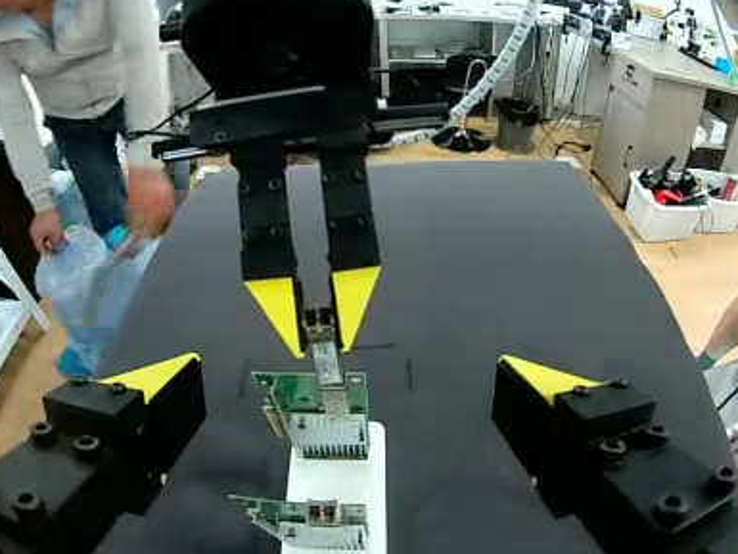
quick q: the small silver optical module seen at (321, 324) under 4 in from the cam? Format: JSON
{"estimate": false}
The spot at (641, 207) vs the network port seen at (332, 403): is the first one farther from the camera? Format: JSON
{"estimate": true}
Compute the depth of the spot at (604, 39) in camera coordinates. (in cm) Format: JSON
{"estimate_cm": 151}
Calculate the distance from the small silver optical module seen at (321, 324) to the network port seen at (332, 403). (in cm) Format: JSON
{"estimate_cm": 8}
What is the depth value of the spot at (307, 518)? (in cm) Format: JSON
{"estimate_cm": 19}
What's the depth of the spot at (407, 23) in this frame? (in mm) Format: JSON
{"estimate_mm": 2355}
